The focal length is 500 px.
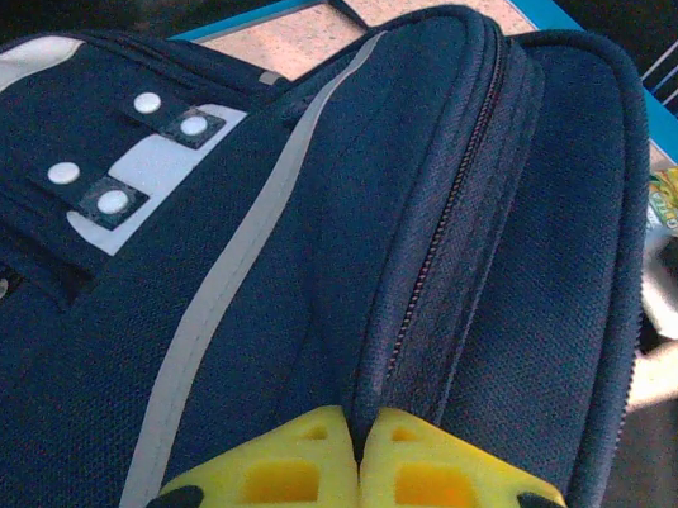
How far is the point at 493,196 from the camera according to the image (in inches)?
4.14

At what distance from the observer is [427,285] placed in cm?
9.2

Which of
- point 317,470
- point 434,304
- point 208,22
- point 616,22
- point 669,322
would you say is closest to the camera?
point 317,470

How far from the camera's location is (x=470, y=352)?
0.324 ft

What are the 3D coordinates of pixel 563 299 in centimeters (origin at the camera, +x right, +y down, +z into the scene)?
(4.5, 0.9, 9.7)

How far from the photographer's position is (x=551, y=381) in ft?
0.302

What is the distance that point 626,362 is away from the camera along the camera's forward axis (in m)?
0.090

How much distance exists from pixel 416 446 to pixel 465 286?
37mm

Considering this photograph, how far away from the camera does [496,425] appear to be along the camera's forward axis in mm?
92

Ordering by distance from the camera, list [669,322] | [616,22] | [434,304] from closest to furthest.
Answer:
[434,304], [669,322], [616,22]

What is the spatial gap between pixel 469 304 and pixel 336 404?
0.110 ft

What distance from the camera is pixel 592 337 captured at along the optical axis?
9.3 centimetres

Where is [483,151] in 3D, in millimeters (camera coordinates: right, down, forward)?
(30, -22, 103)

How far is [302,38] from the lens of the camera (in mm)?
466

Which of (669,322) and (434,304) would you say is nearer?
(434,304)

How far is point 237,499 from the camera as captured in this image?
63 mm

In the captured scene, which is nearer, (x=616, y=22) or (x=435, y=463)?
(x=435, y=463)

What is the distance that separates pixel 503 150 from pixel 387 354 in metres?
0.054

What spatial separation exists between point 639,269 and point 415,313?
0.151ft

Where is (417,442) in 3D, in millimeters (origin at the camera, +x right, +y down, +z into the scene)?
(12, 29, 76)

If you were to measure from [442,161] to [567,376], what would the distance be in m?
0.047
